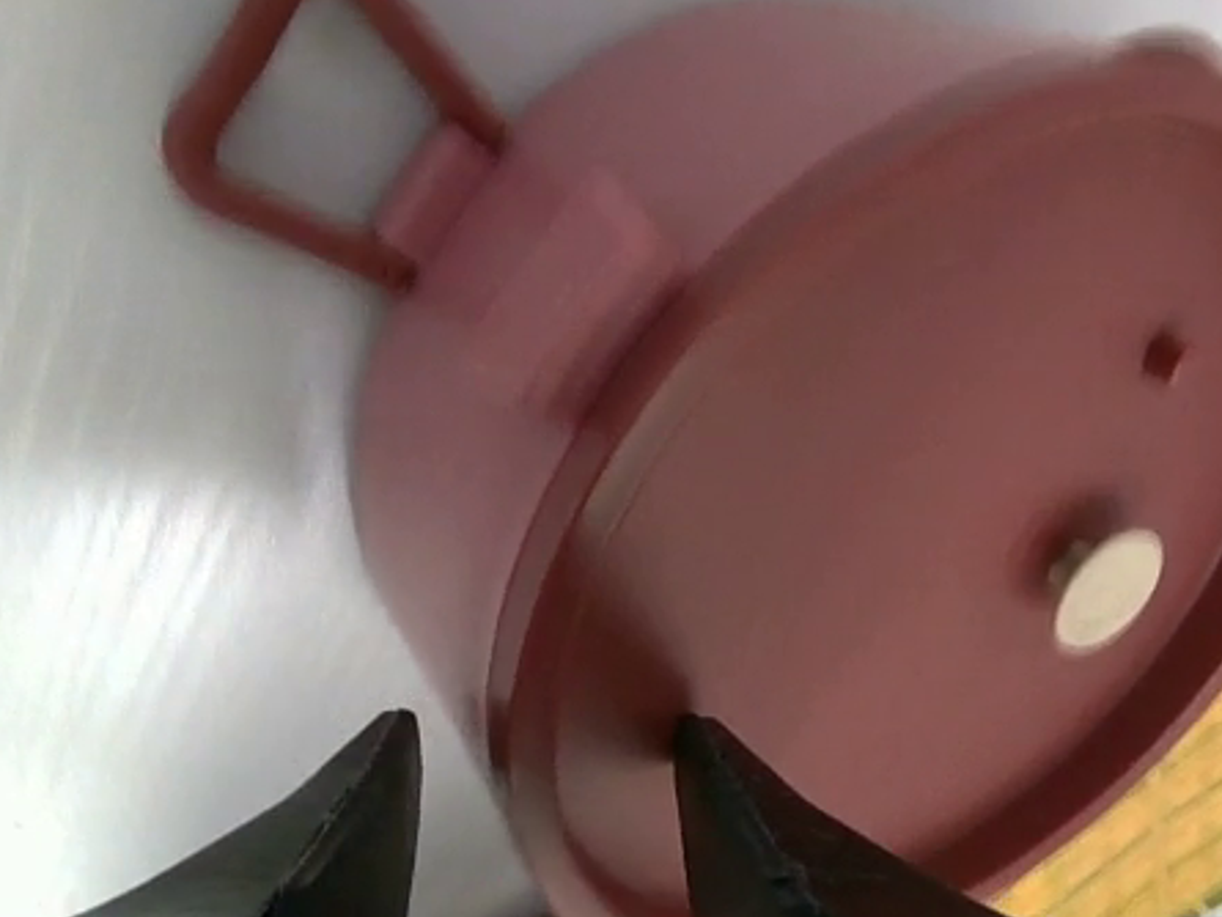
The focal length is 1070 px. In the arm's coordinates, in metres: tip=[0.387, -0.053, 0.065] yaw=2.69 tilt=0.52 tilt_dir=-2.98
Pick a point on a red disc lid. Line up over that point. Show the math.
Red disc lid: at (967, 468)
Spot straight below the gripper: (553, 739)
Offset right in the picture ≈ 0.056 m
Offset up in the picture ≈ 0.036 m
Picture right, in the arm's axes = (cos(yaw), sin(yaw)) = (cos(2.69), sin(2.69)) = (-0.900, 0.436)
Picture up, in the arm's axes = (-sin(yaw), cos(yaw)) = (-0.436, -0.900)
Move = offset right × picture right + offset up × picture up = 0.056 × (-0.900, 0.436) + 0.036 × (-0.436, -0.900) = (-0.066, -0.008) m
Target = tip + move = (0.387, -0.053) + (-0.066, -0.008) = (0.321, -0.061) m
Length of the move = √((-0.066)² + (-0.008)²) = 0.066 m
Lined up already (within 0.02 m)? 0.066 ≥ 0.02, so no
